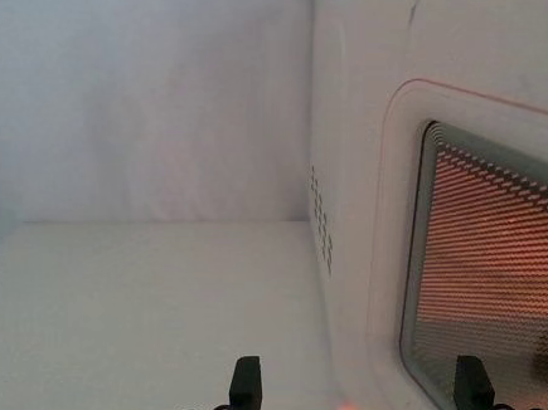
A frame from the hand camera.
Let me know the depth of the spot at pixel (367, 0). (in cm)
23 centimeters
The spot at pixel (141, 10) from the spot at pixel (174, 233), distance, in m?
0.23 meters
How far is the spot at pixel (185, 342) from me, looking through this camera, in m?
0.40 meters
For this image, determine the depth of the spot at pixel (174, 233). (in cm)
56 centimeters
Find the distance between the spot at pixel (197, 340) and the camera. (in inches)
16 inches
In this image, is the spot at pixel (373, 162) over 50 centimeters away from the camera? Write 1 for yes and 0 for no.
0
